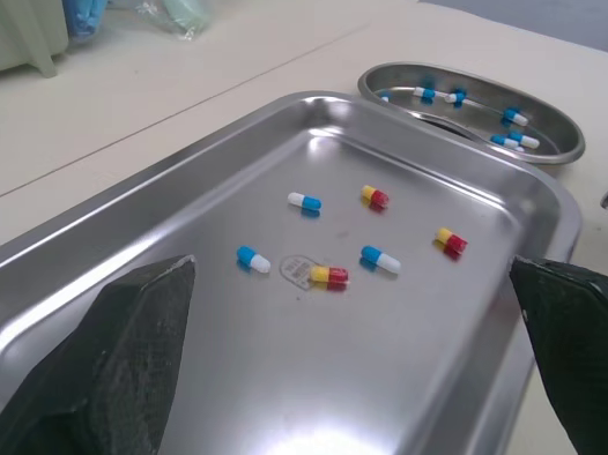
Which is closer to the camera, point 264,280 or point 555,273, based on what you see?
point 555,273

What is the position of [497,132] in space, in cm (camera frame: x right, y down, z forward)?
(15.8, -7.8, 36.6)

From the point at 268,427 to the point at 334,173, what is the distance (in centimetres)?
17.4

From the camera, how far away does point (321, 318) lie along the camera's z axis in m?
0.21

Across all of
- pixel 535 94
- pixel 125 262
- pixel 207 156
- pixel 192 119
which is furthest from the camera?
pixel 535 94

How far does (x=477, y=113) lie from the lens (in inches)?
15.28

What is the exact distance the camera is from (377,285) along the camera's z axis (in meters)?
0.23

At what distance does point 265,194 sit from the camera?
0.28 m

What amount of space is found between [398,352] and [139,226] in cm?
14.2

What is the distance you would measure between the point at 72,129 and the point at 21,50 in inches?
3.63

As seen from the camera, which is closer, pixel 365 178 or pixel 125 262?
pixel 125 262

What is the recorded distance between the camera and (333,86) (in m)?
0.40

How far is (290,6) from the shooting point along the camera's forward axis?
1.840 feet

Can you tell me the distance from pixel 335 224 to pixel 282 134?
0.09 meters

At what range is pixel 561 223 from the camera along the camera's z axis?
24.6 cm

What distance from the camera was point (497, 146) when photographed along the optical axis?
0.30 meters

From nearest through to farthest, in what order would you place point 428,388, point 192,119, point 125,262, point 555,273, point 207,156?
point 555,273
point 428,388
point 125,262
point 207,156
point 192,119

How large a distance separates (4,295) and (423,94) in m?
0.34

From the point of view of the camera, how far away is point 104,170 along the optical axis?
0.927 ft

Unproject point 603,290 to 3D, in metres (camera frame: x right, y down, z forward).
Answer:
(0.048, 0.010, 0.071)

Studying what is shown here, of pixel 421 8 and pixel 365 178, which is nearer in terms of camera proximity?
pixel 365 178

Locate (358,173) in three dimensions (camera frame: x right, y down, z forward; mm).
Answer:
(37, -36, 304)
